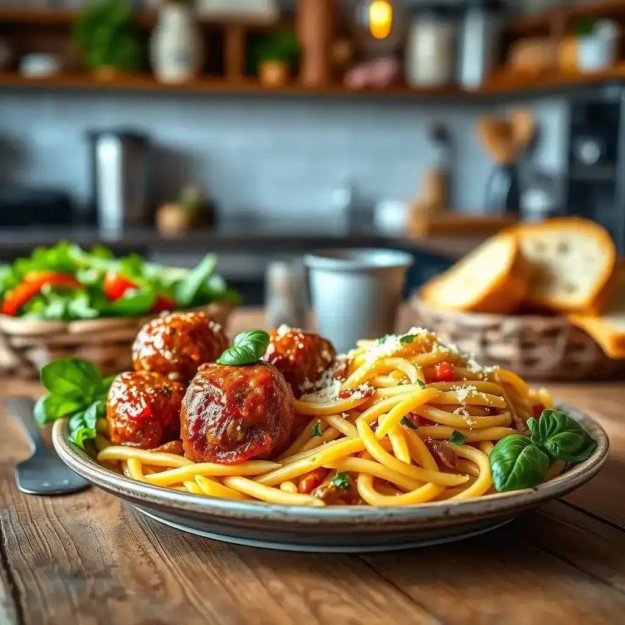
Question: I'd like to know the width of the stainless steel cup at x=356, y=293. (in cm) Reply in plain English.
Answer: Width-wise, the stainless steel cup at x=356, y=293 comes in at 7.9 cm.

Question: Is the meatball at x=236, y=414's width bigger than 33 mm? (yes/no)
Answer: Yes

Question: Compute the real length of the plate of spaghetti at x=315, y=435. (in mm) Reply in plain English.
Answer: At full length, the plate of spaghetti at x=315, y=435 measures close to 271 mm.

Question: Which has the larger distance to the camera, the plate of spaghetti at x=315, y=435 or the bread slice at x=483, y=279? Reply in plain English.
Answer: Comparing the plate of spaghetti at x=315, y=435 with the bread slice at x=483, y=279, the object at greater depth is the bread slice.

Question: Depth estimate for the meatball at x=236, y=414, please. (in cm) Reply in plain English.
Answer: In camera coordinates, the meatball at x=236, y=414 has a depth of 61.1 cm.

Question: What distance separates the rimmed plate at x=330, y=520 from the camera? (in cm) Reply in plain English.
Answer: From the lens, the rimmed plate at x=330, y=520 is about 56.0 cm away.

